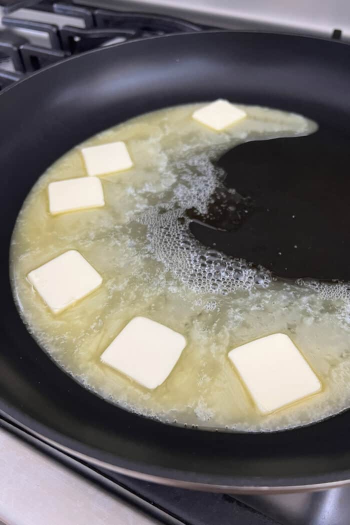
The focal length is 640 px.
Side to side, the width of the pat of butter at x=274, y=372 is about 1.2 inches.
The photo places the pat of butter at x=274, y=372 at a depth of 11.1 inches.
